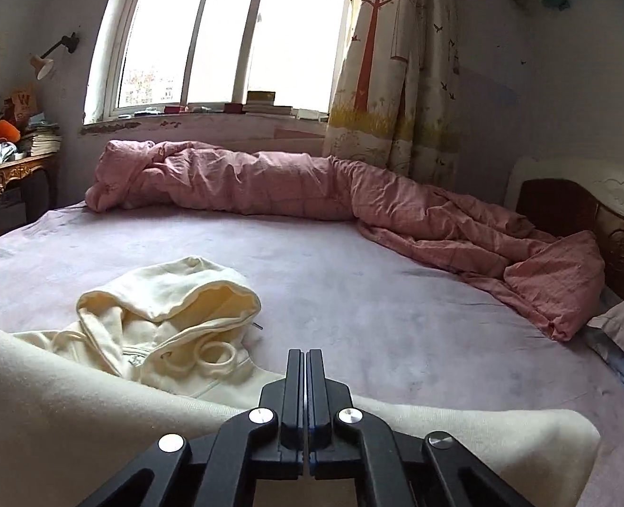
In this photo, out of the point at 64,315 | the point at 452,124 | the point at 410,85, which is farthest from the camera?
the point at 452,124

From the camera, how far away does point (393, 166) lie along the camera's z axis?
108.6 centimetres

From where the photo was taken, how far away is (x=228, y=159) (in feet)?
2.987

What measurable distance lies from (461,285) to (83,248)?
34.97 inches

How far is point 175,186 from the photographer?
2.730ft

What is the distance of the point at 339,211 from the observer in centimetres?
95.6

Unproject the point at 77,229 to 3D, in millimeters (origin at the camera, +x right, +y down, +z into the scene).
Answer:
(-651, -87, 618)

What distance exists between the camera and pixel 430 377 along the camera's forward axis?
33.0 centimetres

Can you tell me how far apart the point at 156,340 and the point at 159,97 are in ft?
4.640

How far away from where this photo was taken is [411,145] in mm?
1043

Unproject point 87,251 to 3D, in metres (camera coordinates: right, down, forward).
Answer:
(-0.499, -0.019, 0.508)

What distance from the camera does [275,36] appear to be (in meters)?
1.148

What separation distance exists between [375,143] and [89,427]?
1149mm

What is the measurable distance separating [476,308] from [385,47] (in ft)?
3.237

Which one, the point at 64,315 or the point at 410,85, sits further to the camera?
the point at 410,85

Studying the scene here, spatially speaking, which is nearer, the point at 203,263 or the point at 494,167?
the point at 203,263

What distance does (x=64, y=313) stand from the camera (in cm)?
30.7

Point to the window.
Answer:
[219, 34]
